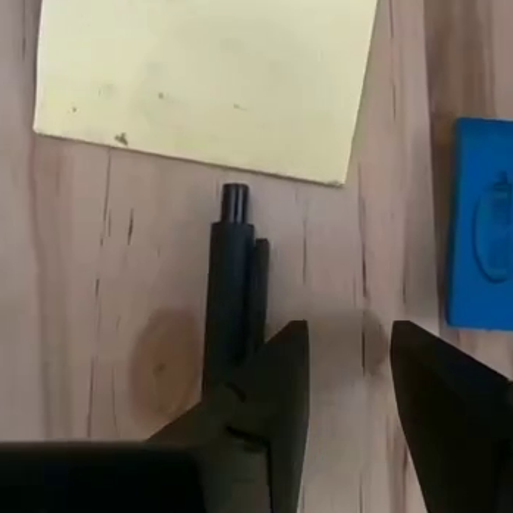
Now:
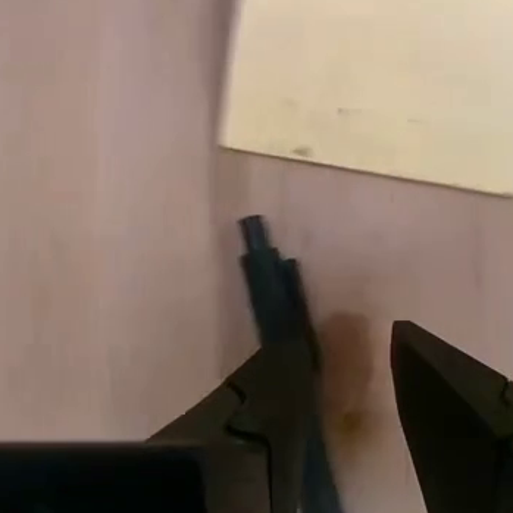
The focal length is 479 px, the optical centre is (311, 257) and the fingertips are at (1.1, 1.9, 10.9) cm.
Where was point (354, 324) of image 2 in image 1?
[179, 321]
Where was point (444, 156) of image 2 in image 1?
[270, 144]
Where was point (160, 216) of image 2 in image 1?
out of view
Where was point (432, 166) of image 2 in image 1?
[258, 155]
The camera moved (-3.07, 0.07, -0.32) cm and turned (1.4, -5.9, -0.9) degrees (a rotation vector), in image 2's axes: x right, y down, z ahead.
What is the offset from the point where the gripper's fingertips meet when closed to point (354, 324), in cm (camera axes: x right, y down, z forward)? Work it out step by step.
In image 1: (179, 321)
Lens distortion: small
Corrected for the turn = (179, 321) rotated by (-1.4, 5.9, 0.9) degrees = (229, 330)
Disparity in x = 229 - 354 = -125 px
Pixels from centre = 229 - 311 = -82 px
Depth = (focal length × move right - pixels from centre × move ahead) / disparity = (479 × (-3.07) - (-82) × (-0.32)) / (-125) = (-1470.53 - 26.24) / (-125) = -1496.77 / (-125) = 12.0 cm
Right of the camera = (x - centre x) × depth / focal length = (354 - 311) × 12.0 / 479 = 1.1 cm
Down from the camera = (y - centre y) × depth / focal length = (324 - 257) × 12.0 / 479 = 1.7 cm
Offset = (right, down, depth) - fingertips = (1.1, 1.7, 12.0) - (1.1, 1.9, 10.9) = (0.0, -0.2, 1.1) cm
Between the fingers? maybe
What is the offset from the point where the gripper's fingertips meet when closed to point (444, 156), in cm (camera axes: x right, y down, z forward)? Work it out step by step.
In image 1: (270, 144)
Lens distortion: small
Corrected for the turn = (270, 144) rotated by (-1.4, 5.9, 0.9) degrees = (321, 156)
Disparity in x = 321 - 444 = -123 px
Pixels from centre = 321 - 311 = 10 px
Depth = (focal length × move right - pixels from centre × move ahead) / disparity = (479 × (-3.07) - 10 × (-0.32)) / (-123) = (-1470.53 - (-3.2)) / (-123) = -1467.33 / (-123) = 11.9 cm
Right of the camera = (x - centre x) × depth / focal length = (444 - 311) × 11.9 / 479 = 3.3 cm
Down from the camera = (y - centre y) × depth / focal length = (156 - 257) × 11.9 / 479 = -2.5 cm
Offset = (right, down, depth) - fingertips = (3.3, -2.5, 11.9) - (1.1, 1.9, 10.9) = (2.2, -4.4, 1.0) cm
Between the fingers? no
